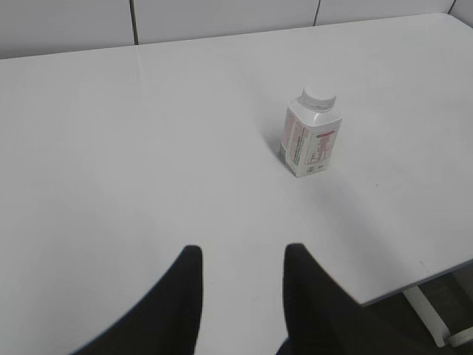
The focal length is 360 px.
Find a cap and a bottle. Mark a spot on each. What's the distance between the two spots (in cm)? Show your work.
Cap: at (318, 97), depth ≈ 38.3 cm
Bottle: at (312, 141), depth ≈ 40.9 cm
Offset in the image plane ≈ 4.4 cm
Depth offset = 40.9 − 38.3 = 2.6 cm
Distance = √(offset in the image plane² + depth offset²) = √(4.4² + 2.6²) = 5.1 cm
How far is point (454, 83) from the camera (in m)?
0.628
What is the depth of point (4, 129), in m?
0.476
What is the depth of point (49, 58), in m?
0.597
